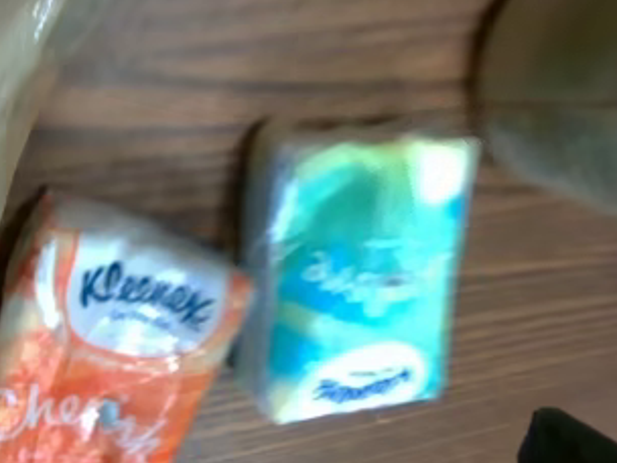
> Can you tell how far the spot at (x=492, y=399) is from the camera? Roughly is fine.
24cm
> From where this photo was taken, how far away is the spot at (x=331, y=321)? Roughly is fine.
16cm
> Can you tell me which is farther away, the spot at (x=301, y=216) or the spot at (x=482, y=206)?
The spot at (x=482, y=206)
> Is the spot at (x=591, y=311) less than 10cm away from where the picture was taken? Yes or no?
No
> need distance the spot at (x=331, y=321) to the spot at (x=492, y=399)
Roughly is fine.
10cm
> I'd like to know the distance between the spot at (x=591, y=311) and the spot at (x=70, y=181). Roughly is fine.
19cm
> Along the viewing direction, how far away is the spot at (x=25, y=112)? Roughly is fine.
15cm
> Depth estimate for the spot at (x=70, y=181), please. Roughly is fine.
15cm
